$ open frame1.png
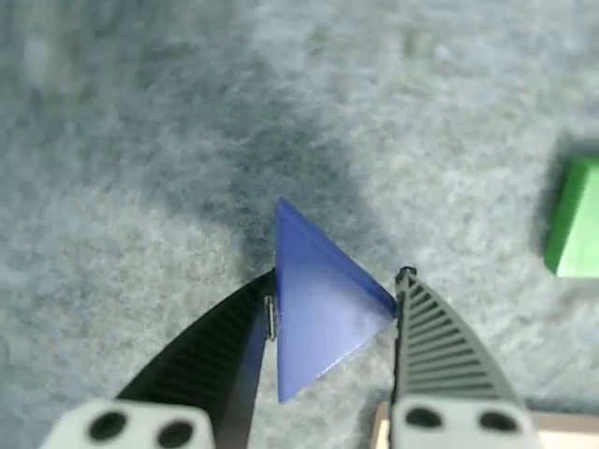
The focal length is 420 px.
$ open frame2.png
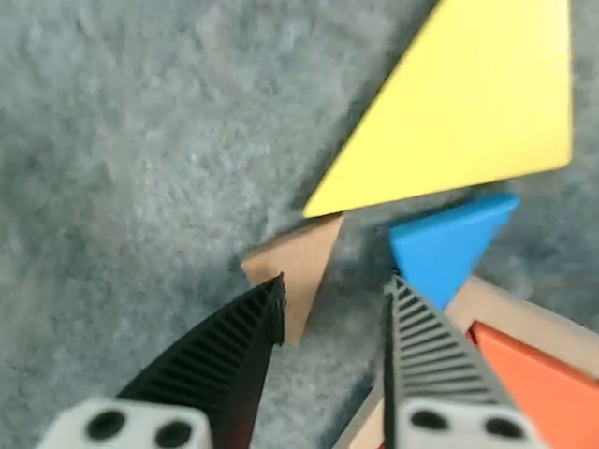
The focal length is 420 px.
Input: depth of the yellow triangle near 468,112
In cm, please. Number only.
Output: 10.6
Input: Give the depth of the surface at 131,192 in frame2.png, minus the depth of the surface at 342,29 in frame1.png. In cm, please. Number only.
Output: 2.2
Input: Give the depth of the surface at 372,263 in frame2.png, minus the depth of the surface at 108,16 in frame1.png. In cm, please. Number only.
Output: 2.1
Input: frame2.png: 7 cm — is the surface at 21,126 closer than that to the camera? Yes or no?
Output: No
